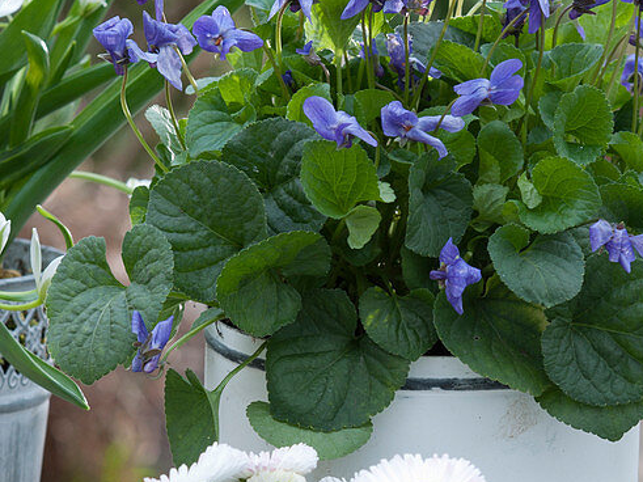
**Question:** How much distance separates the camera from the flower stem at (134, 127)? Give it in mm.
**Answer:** 851mm.

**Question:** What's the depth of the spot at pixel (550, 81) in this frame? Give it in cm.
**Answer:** 83.7cm.

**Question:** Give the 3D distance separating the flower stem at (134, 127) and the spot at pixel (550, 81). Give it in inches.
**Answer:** 5.7in.

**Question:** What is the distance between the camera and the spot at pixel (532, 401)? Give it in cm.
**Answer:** 83.8cm.

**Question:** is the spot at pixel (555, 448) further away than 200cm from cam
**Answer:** No.

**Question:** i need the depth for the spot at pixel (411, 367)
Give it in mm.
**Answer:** 829mm.

